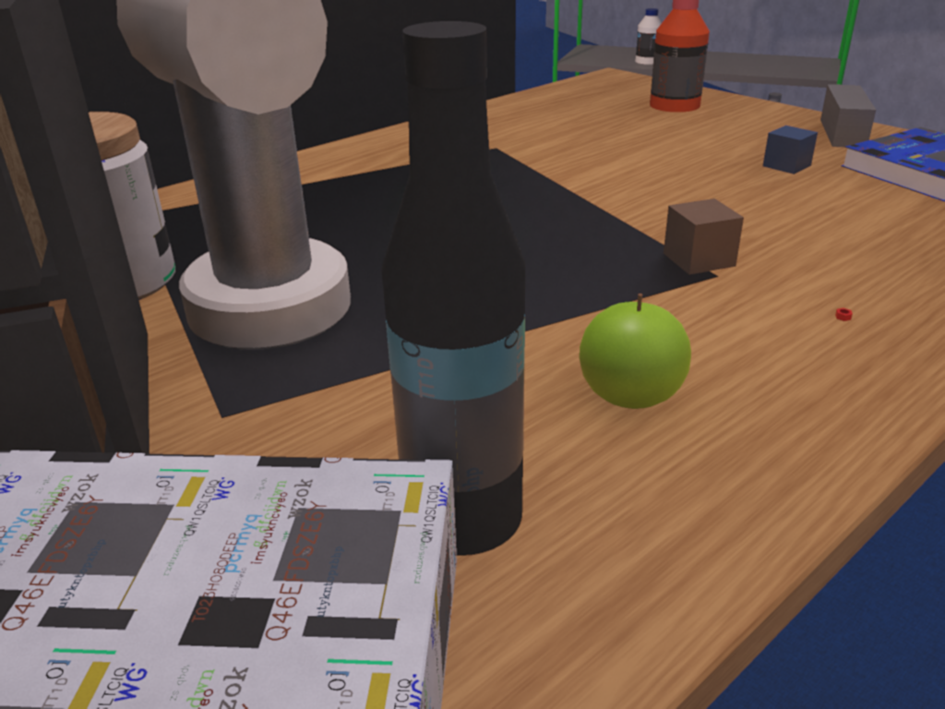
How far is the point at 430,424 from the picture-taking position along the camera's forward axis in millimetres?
354

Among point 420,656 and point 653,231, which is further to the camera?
point 653,231

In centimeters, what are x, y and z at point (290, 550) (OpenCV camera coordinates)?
(-6.9, 7.4, 31.2)

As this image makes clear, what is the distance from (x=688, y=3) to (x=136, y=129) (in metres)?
0.658

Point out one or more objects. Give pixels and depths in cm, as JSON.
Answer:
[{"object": "block", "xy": [847, 114], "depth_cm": 86.3}]

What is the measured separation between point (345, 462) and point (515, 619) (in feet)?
0.331

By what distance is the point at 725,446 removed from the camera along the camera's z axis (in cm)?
45.8

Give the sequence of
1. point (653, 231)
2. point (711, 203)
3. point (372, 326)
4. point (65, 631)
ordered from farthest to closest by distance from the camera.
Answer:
point (653, 231)
point (711, 203)
point (372, 326)
point (65, 631)

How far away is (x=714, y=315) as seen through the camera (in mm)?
582

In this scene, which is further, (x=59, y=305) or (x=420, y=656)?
(x=59, y=305)

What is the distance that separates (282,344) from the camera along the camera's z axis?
553 millimetres

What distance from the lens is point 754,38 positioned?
3806 mm

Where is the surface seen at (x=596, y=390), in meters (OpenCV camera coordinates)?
(0.071, 0.020, 0.476)

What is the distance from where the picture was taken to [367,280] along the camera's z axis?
63.9 cm

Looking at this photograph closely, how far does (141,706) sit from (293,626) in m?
0.052

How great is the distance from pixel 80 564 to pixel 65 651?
0.133ft

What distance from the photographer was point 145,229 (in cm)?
59.9

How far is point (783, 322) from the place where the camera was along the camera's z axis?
0.571 metres
